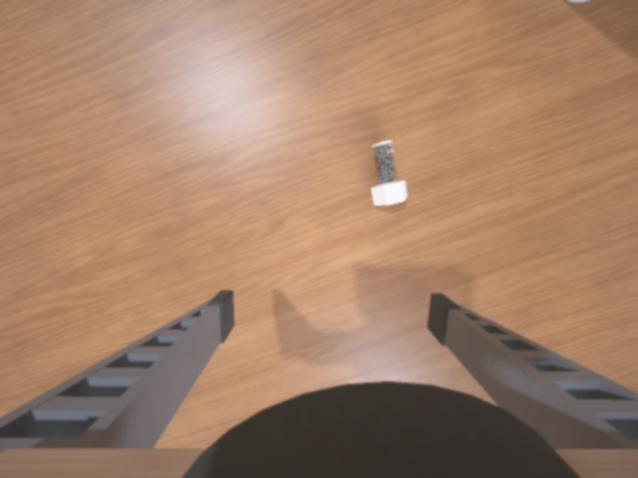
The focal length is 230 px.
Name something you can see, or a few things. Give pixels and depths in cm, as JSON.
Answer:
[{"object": "bolt", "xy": [388, 178], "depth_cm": 14.0}]

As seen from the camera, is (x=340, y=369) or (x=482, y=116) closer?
(x=482, y=116)

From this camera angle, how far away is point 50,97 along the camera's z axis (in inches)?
5.38

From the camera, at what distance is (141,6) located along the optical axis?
12.8 cm

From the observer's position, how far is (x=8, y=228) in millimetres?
152

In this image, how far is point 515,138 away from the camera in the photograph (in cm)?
15.1

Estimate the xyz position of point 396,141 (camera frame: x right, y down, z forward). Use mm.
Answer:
(50, -62, 148)

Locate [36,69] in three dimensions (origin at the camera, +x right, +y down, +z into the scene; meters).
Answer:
(-0.162, -0.097, 0.133)

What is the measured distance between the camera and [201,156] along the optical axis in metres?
0.15

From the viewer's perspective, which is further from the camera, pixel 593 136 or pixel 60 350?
pixel 60 350

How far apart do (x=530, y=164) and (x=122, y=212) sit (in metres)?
0.27

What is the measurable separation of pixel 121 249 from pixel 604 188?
0.33 m

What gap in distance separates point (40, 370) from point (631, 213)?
0.45m

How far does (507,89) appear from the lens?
14.4 cm

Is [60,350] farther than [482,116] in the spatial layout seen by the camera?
Yes

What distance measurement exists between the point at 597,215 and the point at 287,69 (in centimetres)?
23.3

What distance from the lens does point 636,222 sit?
0.17 m

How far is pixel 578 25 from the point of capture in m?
0.14
